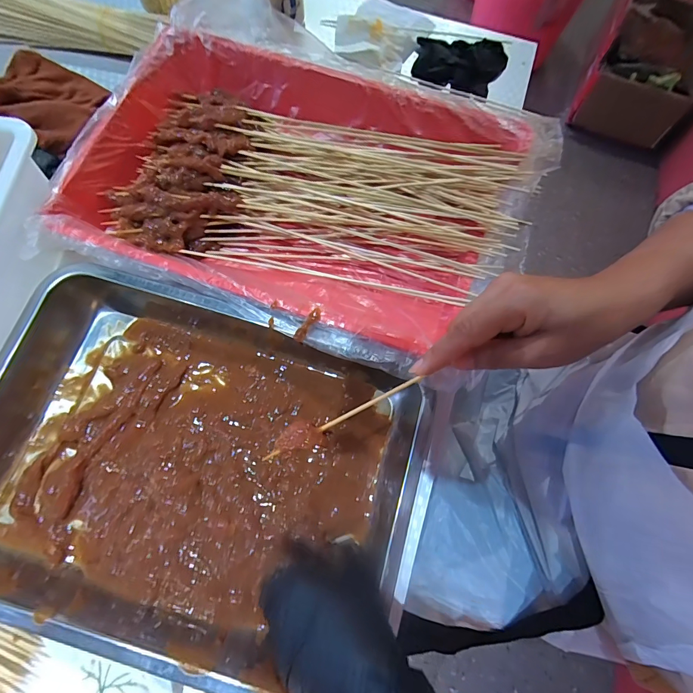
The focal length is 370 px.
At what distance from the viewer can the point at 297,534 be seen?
29.9 cm

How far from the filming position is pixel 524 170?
0.351m

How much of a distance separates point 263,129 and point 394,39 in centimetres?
23.4

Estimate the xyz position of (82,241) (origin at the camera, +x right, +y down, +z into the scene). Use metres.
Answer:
(-0.223, -0.089, 0.311)

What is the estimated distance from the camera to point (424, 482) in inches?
12.80

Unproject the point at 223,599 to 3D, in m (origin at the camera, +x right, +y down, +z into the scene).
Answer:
(-0.096, 0.198, 0.287)

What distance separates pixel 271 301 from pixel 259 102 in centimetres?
25.4

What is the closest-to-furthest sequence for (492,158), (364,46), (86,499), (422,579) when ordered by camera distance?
1. (86,499)
2. (492,158)
3. (422,579)
4. (364,46)

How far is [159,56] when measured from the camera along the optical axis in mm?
381

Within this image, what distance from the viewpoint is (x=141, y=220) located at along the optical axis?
33.9cm

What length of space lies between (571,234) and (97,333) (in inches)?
43.69

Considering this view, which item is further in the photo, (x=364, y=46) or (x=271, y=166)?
(x=364, y=46)

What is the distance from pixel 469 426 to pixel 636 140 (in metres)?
1.125

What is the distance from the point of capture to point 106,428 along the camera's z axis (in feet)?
1.043

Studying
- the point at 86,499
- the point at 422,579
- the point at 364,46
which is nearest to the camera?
the point at 86,499

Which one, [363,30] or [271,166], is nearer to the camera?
[271,166]

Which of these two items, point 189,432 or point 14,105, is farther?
point 14,105

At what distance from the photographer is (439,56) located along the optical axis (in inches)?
17.34

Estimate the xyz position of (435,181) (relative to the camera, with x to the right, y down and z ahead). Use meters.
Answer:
(0.083, -0.155, 0.344)

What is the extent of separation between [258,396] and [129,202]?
0.720ft

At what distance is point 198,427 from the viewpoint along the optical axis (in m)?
0.324

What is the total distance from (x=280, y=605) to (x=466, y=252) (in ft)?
1.060

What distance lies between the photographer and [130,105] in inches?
14.40
